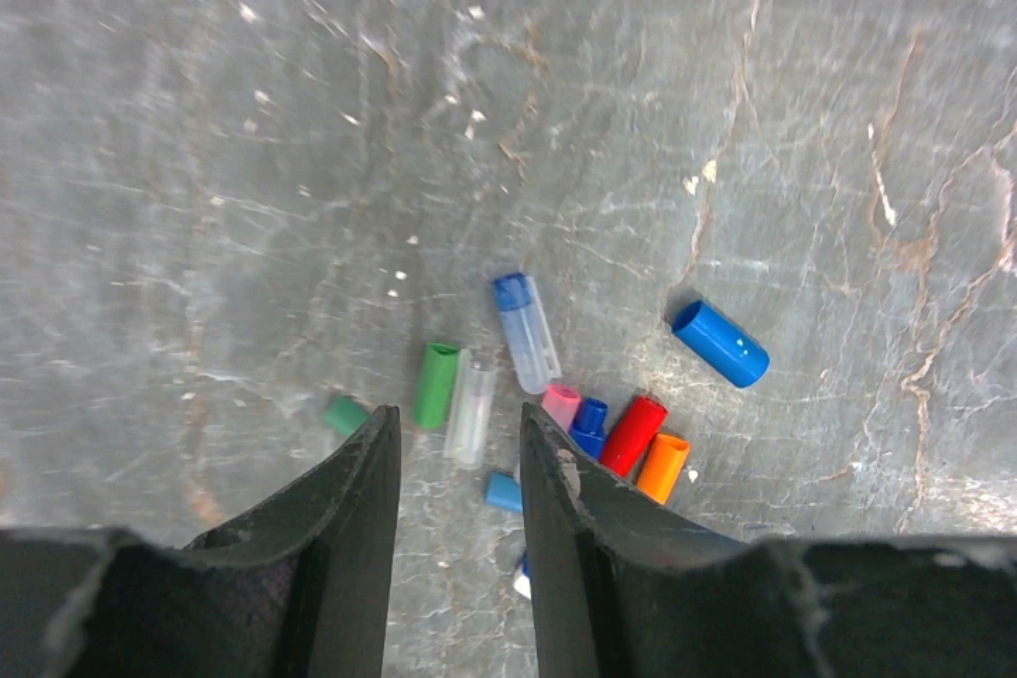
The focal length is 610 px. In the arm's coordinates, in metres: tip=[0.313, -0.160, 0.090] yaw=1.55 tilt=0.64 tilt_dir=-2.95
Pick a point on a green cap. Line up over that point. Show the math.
Green cap: pixel (438, 370)
Spot straight below the gripper: (493, 338)
Offset right in the picture ≈ -0.020 m
Offset up in the picture ≈ -0.011 m
Picture right, in the arm's axes = (cos(yaw), sin(yaw)) = (cos(1.55), sin(1.55)) = (0.021, 1.000)
Picture up, in the arm's axes = (-sin(yaw), cos(yaw)) = (-1.000, 0.021)
Move = offset right × picture right + offset up × picture up = -0.020 × (0.021, 1.000) + (-0.011) × (-1.000, 0.021) = (0.011, -0.020) m
Target = tip + move = (0.313, -0.160) + (0.011, -0.020) = (0.324, -0.180) m
Distance to move = √(0.011² + (-0.020)²) = 0.023 m
Lined up to begin with (within 0.02 m)? 0.023 ≥ 0.02, so no
